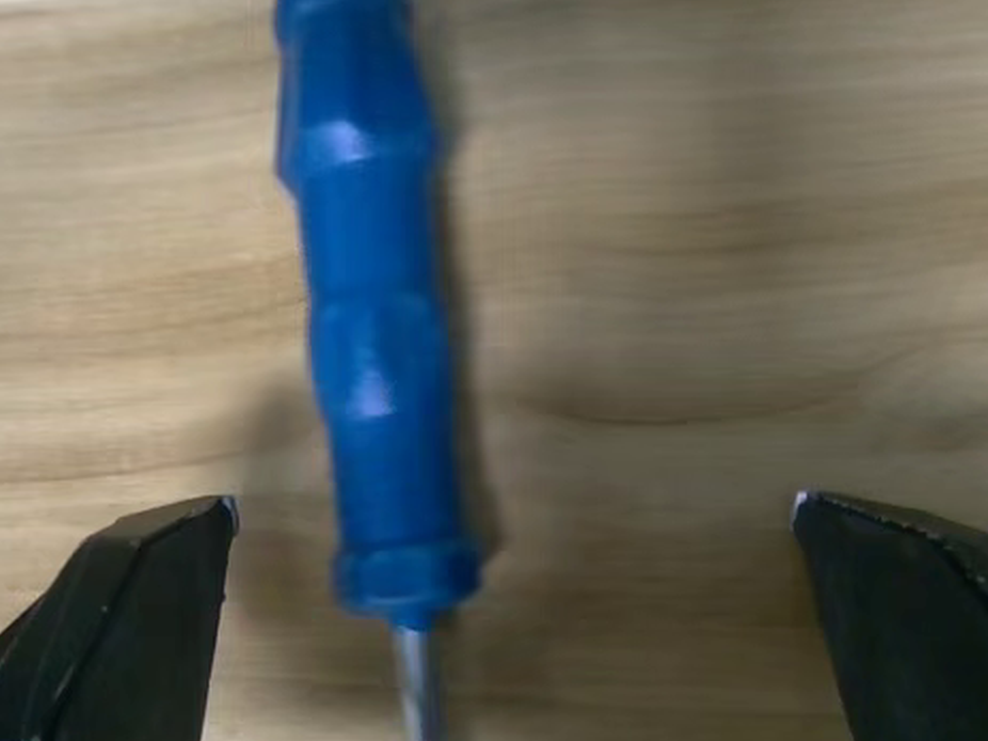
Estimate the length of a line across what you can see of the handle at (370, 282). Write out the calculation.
Real span ≈ 1.7 cm
Edges: (309, 288), (443, 275)
Span in the image = sqrt((443 - 309)^2 + (288 - 275)^2) = 135 px
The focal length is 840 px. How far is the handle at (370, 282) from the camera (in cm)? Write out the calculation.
Distance from the camera = focal length * real span / span in the image = 840 * 1.7 / 135 = 10.6 cm
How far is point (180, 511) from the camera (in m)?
0.095
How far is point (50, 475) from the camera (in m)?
0.122
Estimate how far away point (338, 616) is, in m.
0.114
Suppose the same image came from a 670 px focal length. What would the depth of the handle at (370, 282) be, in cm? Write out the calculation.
Distance from the camera = focal length * real span / span in the image = 670 * 1.7 / 135 = 8.4 cm
